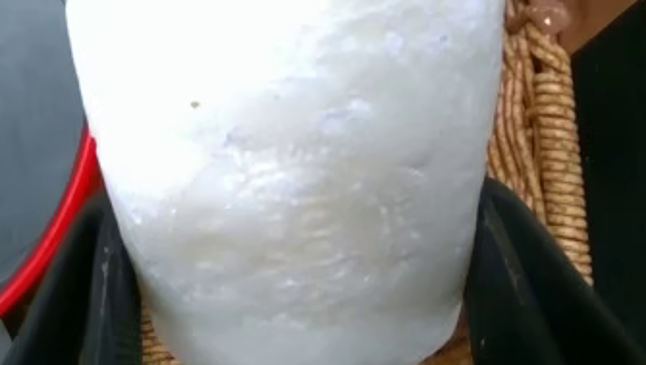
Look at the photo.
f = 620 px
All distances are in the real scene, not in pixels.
The Euclidean distance from pixel (525, 244) to pixel (583, 300) measures 15mm.
Pixel (436, 37) sits 87mm from the camera.
The real-world distance between pixel (436, 37) and pixel (251, 111) is approximately 27mm.
The distance between the camera and pixel (220, 271) comes out to 101mm.
